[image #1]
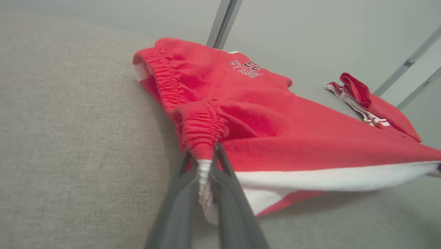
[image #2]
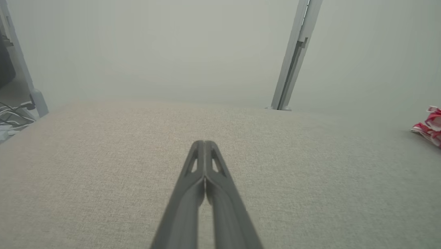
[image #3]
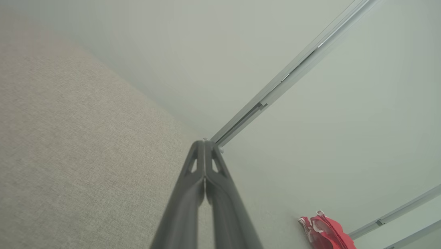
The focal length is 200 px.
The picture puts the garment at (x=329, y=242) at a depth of 447 millimeters.
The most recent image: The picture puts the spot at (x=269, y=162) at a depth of 905 millimeters.
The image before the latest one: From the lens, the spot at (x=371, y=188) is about 264 millimeters away.
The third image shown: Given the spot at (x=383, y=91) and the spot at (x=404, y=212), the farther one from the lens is the spot at (x=404, y=212).
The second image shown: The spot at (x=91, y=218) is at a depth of 185 millimeters.
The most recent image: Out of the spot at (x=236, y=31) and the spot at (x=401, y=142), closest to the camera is the spot at (x=236, y=31).
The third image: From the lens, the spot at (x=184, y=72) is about 678 millimeters away.
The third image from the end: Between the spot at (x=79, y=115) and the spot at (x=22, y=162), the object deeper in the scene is the spot at (x=79, y=115).
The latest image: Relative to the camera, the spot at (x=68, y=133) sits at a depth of 205 millimeters.
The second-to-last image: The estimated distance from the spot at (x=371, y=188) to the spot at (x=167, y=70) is 653 millimeters.
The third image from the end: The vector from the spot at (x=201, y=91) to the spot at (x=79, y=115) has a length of 116 millimeters.
